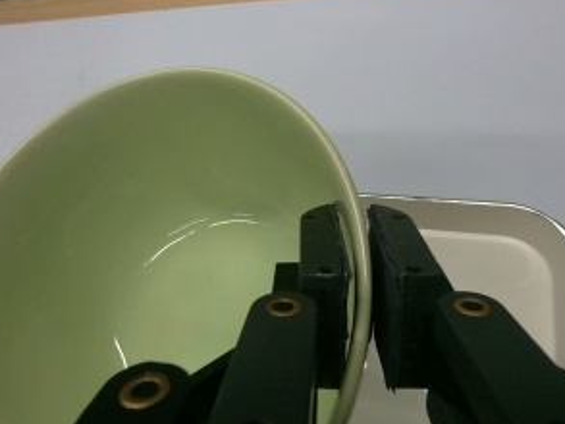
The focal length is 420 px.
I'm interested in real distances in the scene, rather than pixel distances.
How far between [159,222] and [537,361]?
15.3cm

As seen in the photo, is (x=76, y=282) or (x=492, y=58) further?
(x=492, y=58)

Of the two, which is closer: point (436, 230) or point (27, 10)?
point (436, 230)

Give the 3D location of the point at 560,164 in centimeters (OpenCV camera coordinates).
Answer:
(14.5, -2.5, 20.6)

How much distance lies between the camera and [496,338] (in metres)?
0.06

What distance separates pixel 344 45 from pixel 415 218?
0.17 meters

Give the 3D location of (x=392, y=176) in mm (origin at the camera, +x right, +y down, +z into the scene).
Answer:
(63, -20, 234)

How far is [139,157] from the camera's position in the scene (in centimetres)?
16.6

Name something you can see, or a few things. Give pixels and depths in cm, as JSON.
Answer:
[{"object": "white dish", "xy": [525, 263], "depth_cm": 18.3}]

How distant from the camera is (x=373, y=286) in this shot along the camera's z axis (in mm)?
88

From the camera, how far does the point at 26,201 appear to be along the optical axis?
0.15 m

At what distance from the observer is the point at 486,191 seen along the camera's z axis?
0.21m

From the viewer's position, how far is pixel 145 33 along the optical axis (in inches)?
16.04

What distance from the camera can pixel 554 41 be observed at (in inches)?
9.91

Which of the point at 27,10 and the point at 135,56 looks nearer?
the point at 135,56

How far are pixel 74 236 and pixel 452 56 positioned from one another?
24.7cm

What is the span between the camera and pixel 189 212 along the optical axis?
18.0 cm

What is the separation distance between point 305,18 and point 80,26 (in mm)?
259
